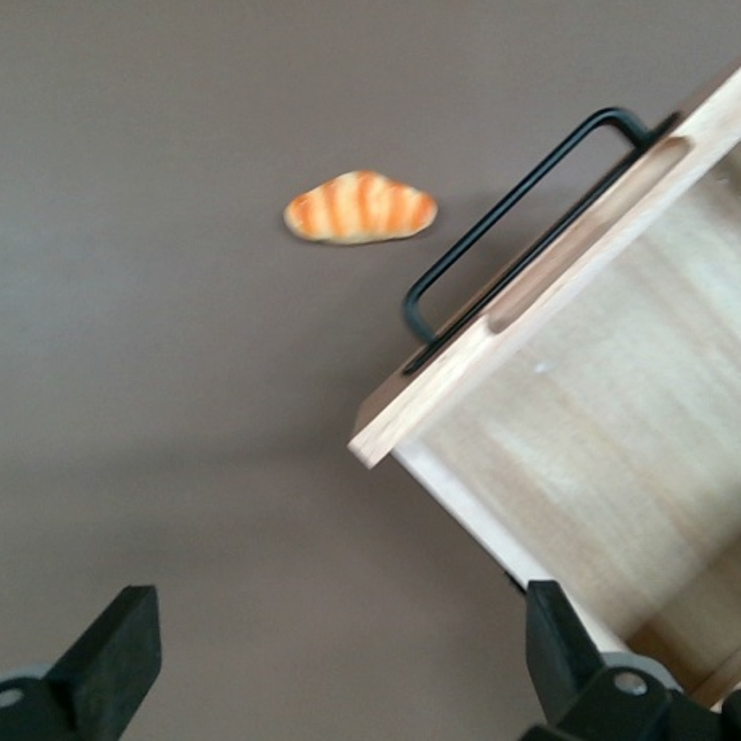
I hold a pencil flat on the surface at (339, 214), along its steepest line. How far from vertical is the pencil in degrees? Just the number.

79

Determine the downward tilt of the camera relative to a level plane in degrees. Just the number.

85

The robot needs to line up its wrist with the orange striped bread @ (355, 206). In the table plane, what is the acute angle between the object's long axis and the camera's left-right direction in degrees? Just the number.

1

